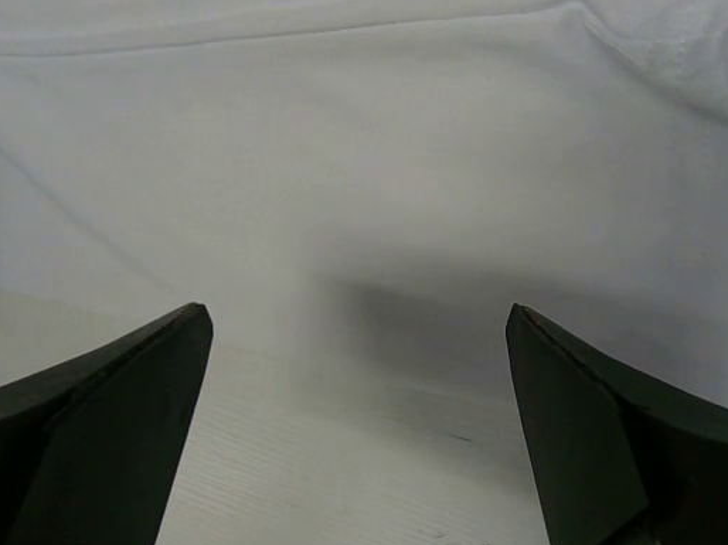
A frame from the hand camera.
Determine whether the surface at 313,479 is positioned farther from the camera than the surface at 476,188.
A) Yes B) No
A
Checking: how far is the surface at 574,30 from my camera right now?
A) 241 millimetres B) 150 millimetres
B
If I'm looking through this camera, how far away is the surface at 412,255?
A) 195 millimetres B) 1749 millimetres C) 841 millimetres D) 405 millimetres
A
